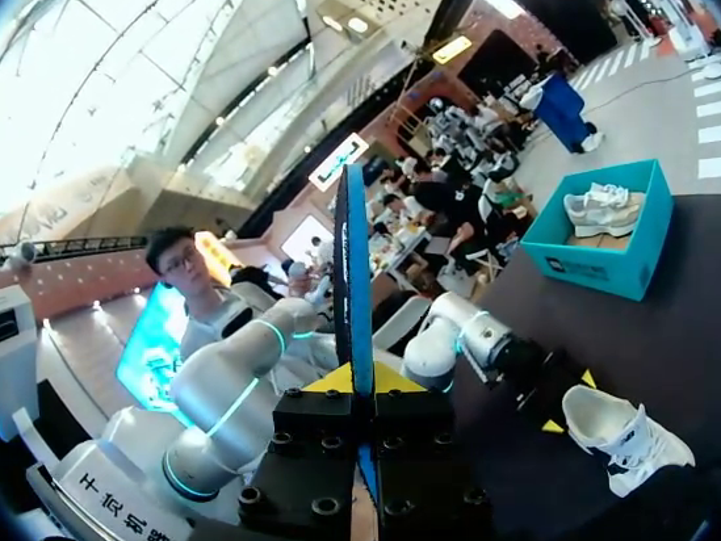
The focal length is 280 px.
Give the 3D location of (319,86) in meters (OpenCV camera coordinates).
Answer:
(-0.992, -4.381, 5.482)

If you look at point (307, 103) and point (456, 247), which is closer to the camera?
point (456, 247)

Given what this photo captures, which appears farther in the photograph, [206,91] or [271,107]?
[271,107]

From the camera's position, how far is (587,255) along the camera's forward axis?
1.398 ft

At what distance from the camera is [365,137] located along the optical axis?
6872 millimetres

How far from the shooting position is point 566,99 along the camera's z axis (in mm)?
1911

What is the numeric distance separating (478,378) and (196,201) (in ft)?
21.595

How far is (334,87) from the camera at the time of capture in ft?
18.295

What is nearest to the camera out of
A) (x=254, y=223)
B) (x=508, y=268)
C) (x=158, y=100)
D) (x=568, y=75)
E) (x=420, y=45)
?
(x=508, y=268)

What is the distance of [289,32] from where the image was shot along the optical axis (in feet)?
12.316

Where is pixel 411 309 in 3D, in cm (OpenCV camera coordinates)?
(27.6, 21.0, 147.0)

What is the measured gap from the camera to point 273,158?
6.586 meters

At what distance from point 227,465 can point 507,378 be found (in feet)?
1.584

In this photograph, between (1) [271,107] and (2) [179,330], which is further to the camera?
(1) [271,107]

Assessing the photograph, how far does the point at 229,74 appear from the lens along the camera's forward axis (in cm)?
364.3

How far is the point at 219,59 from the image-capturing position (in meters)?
3.191

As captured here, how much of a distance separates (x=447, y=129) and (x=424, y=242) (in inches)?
110.57

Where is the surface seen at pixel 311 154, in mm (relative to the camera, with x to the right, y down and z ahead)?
(-1347, -3184, 7053)

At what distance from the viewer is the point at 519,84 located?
4.565m

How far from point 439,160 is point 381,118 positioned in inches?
130.66

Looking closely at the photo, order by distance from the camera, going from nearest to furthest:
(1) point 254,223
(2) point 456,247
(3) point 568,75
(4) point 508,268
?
1. (4) point 508,268
2. (2) point 456,247
3. (3) point 568,75
4. (1) point 254,223

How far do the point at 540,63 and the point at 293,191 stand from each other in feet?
24.468

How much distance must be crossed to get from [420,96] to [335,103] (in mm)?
2249
